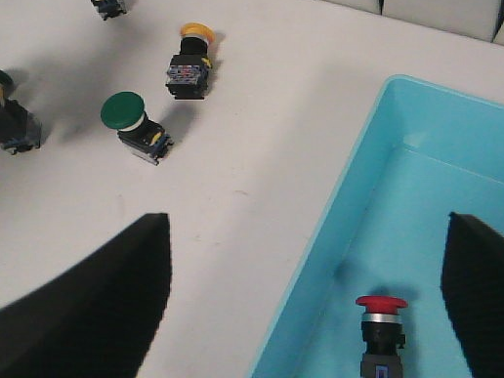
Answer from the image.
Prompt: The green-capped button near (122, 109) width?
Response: 3.9 cm

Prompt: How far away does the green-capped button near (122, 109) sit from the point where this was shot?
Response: 42.6 cm

